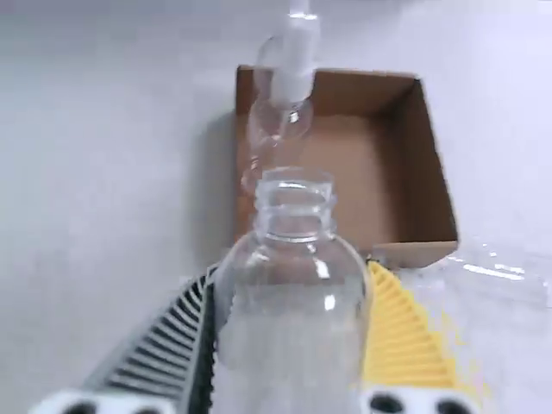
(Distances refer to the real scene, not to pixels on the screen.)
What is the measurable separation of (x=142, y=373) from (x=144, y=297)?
204mm

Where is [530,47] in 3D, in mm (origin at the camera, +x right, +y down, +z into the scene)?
(286, -184, 438)

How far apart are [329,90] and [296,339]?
278mm

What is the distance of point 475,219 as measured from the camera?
33.6 cm

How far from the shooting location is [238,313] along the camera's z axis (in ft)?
0.341

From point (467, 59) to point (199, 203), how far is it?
0.326 m

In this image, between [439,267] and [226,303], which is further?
[439,267]

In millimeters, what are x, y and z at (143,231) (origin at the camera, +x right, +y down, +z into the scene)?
(-100, 16, 294)

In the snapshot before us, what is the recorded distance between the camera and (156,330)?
0.094 meters

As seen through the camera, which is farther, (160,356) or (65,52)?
(65,52)

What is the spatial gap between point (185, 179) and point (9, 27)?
23.4cm

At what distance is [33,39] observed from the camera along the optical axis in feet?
1.178

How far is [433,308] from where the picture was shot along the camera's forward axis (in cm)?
29.4

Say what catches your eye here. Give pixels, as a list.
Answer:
- clear bottle (292, 302)

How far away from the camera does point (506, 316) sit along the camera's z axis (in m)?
0.297

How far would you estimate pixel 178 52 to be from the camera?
1.225 feet

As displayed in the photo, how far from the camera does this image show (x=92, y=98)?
1.117 ft

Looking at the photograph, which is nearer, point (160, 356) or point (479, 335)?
point (160, 356)
